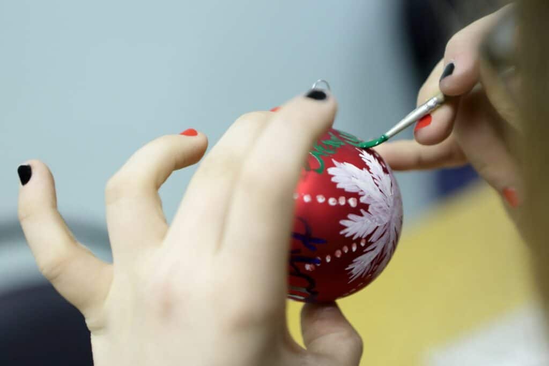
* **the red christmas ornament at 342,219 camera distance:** 33.0 centimeters.
